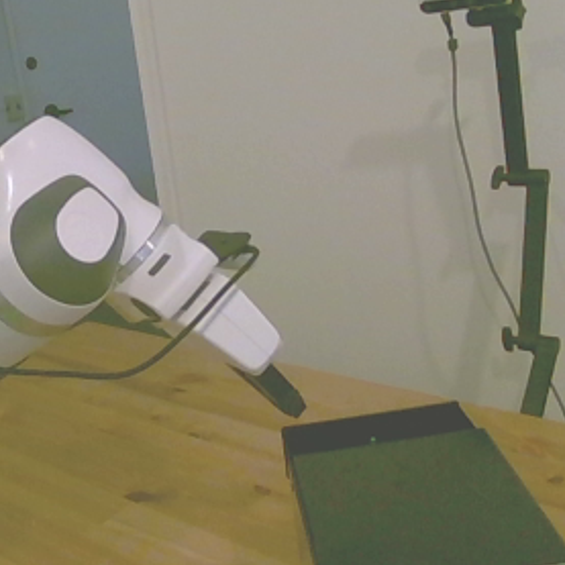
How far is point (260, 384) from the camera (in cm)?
69.8
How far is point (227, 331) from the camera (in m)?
0.599
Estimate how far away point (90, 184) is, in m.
0.590
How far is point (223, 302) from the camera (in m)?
0.601
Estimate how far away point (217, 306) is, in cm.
60.0
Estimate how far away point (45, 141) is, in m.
0.606
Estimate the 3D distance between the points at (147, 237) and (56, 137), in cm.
10.5
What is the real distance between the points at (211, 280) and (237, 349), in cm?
5.6
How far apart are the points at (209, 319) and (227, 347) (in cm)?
2.5
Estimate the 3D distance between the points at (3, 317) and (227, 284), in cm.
16.5
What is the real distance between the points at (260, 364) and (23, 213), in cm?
20.9
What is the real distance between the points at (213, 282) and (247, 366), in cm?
6.8
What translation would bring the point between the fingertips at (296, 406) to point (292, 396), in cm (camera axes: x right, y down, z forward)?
-0.5, -1.2, -1.3
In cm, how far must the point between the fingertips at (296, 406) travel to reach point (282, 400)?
2.4
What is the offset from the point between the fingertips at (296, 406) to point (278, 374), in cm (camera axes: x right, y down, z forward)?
-1.9, -3.4, -2.3
